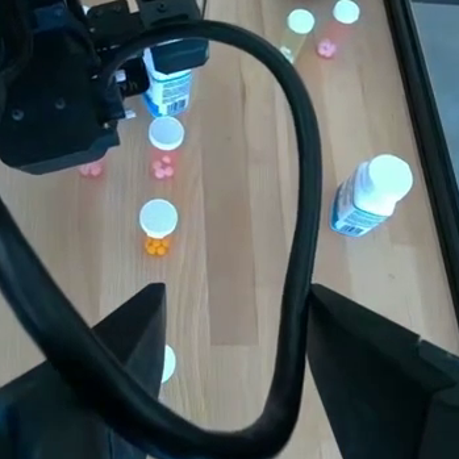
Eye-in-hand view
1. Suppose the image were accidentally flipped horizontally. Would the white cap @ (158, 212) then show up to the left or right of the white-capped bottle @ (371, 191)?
right
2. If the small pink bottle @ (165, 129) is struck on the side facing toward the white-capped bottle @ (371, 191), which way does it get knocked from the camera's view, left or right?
left
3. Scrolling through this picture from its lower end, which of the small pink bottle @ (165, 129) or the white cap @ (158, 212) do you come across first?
the white cap
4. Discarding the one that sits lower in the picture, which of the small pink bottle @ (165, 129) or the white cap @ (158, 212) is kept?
the small pink bottle
